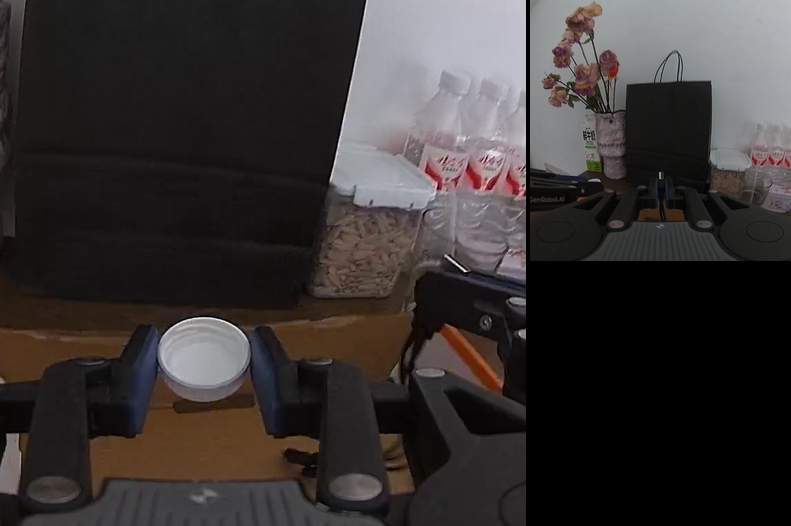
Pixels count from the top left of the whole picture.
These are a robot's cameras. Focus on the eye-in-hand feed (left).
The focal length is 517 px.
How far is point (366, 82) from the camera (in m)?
0.515
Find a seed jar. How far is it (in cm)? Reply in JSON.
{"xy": [373, 233], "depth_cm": 46.3}
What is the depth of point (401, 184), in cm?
45.1
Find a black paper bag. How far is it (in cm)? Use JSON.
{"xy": [189, 109], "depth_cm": 39.4}
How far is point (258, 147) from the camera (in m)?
0.410
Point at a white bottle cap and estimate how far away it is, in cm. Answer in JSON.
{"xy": [205, 358], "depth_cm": 14.5}
